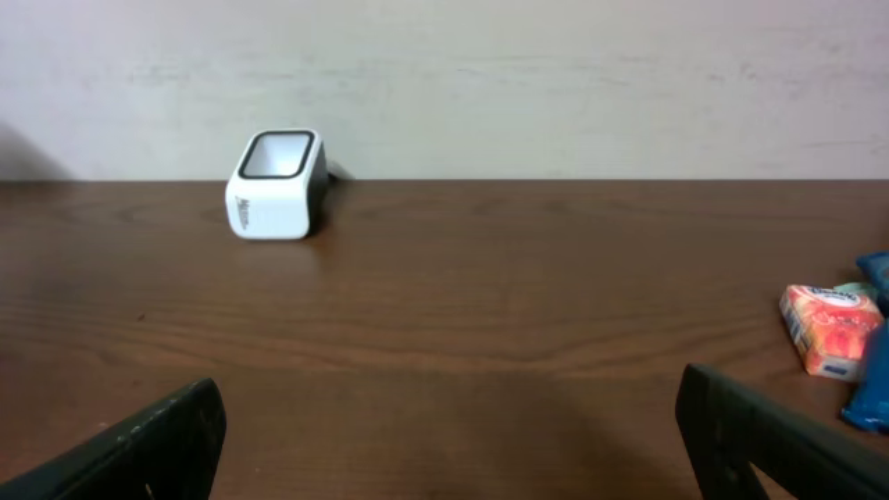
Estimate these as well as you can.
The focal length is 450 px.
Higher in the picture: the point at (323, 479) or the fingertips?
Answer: the fingertips
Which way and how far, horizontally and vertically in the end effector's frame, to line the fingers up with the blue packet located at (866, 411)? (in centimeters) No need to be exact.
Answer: 25 cm to the right, 13 cm down
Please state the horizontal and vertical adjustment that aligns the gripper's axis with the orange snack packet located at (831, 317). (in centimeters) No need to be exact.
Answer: 27 cm to the right, 10 cm down
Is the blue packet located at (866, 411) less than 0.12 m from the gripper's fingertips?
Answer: no
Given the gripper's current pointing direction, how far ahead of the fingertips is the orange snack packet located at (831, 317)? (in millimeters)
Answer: 190 mm
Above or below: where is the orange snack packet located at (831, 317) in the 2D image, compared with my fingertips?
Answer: above
